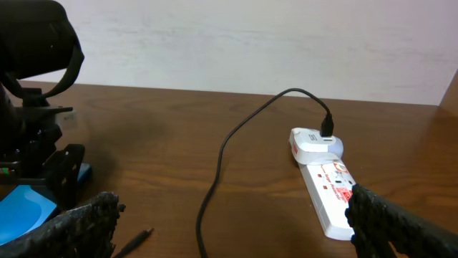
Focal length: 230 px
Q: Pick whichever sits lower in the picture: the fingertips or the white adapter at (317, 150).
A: the fingertips
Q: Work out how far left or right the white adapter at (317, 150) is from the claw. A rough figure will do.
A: 5 inches right
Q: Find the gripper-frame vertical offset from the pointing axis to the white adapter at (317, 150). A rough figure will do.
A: 4 inches down
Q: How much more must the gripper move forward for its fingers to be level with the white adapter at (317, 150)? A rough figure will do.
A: approximately 9 inches
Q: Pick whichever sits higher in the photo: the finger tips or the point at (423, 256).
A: the finger tips
